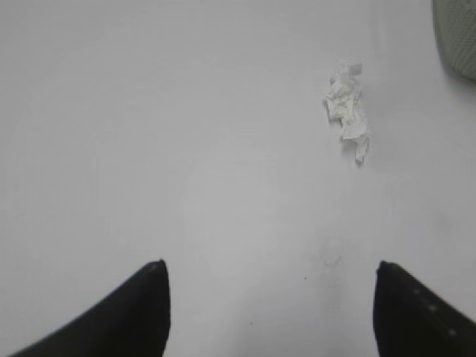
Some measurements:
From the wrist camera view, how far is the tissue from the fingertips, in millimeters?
294 mm

